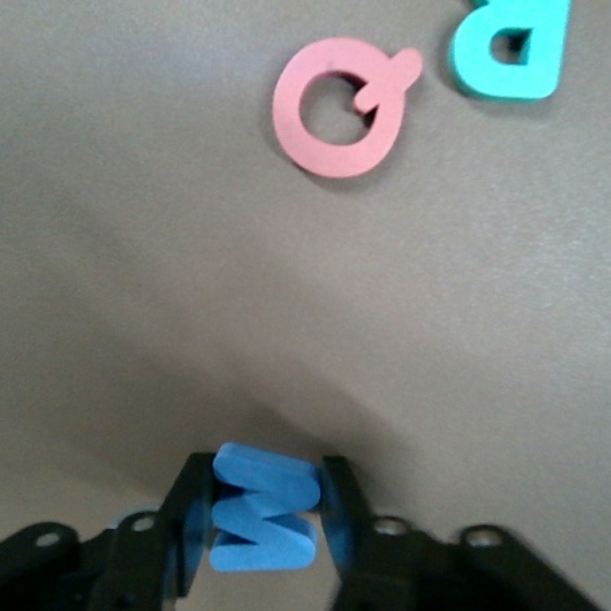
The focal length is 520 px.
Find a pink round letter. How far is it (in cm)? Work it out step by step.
Pixel: (350, 59)
Endpoints: (313, 173), (362, 41)
Size in pixels = √((362 − 313)² + (173 − 41)²) = 141 px
Actual size ≈ 3.2 cm
Distance from the camera = focal length × actual size / size in pixels = 520 × 3.2 / 141 = 11.8 cm
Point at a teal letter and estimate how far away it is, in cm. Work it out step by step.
Pixel: (528, 6)
Endpoints: (457, 28), (564, 40)
Size in pixels = √((564 − 457)² + (40 − 28)²) = 108 px
Actual size ≈ 2.5 cm
Distance from the camera = focal length × actual size / size in pixels = 520 × 2.5 / 108 = 12.0 cm
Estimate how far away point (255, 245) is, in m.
0.141
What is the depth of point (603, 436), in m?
0.146
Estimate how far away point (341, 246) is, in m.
0.139
